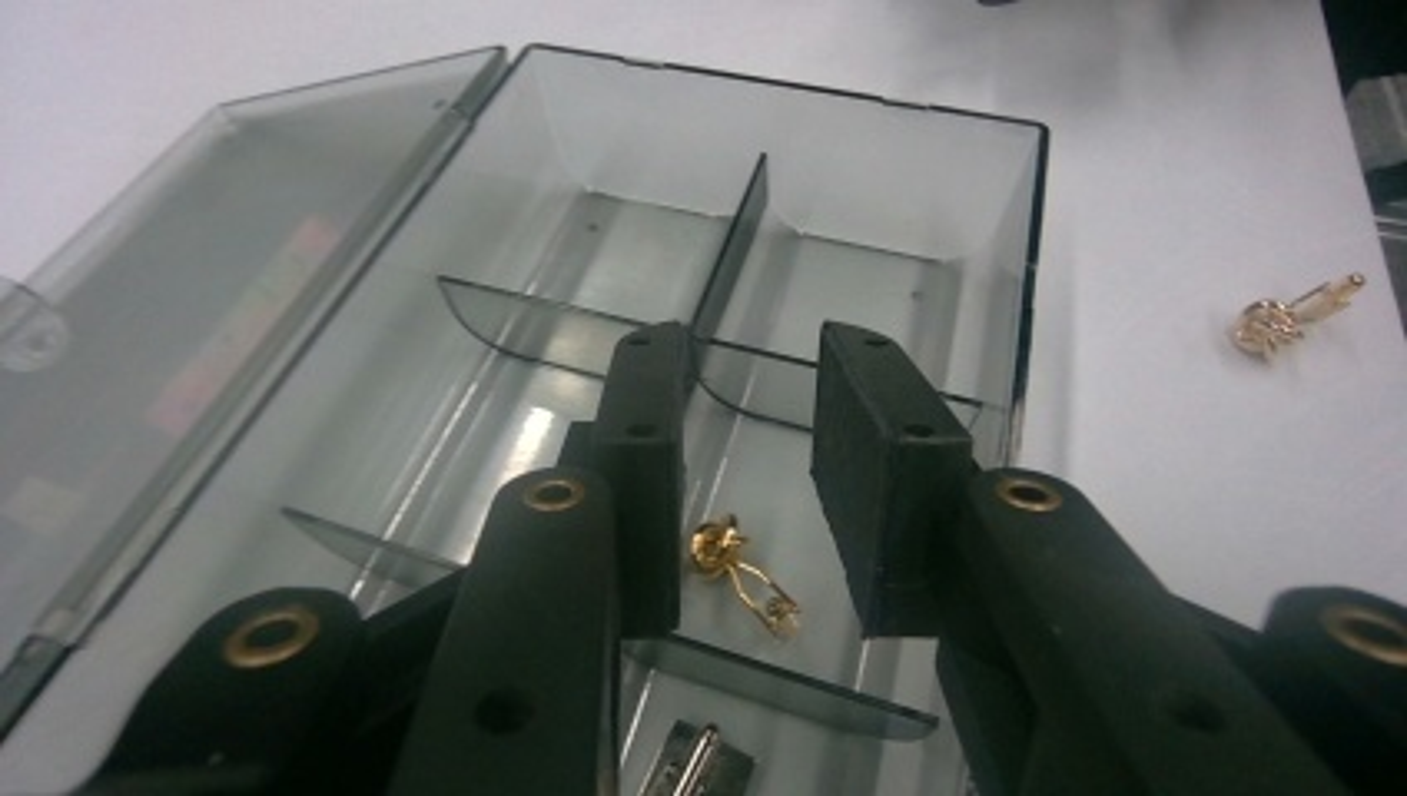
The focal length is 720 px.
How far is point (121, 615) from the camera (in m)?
0.10
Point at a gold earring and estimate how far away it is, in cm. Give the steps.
Pixel: (741, 565)
Opposite edges: (700, 524), (780, 635)
Size in pixels = √((780 - 700)² + (635 - 524)²) = 137 px
True size ≈ 2.6 cm
Distance = focal length × true size / size in pixels = 720 × 2.6 / 137 = 13.7 cm
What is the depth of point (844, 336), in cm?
10.5
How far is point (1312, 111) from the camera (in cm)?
21.8
